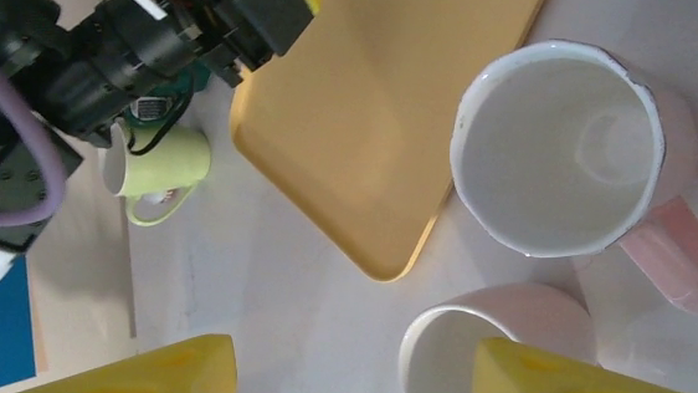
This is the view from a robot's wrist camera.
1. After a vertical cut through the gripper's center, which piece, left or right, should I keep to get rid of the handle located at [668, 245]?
left
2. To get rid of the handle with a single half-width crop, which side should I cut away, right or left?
right
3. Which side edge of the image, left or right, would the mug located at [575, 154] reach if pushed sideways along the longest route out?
left
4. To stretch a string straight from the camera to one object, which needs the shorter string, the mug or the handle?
the handle
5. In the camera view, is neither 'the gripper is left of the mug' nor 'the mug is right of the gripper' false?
yes
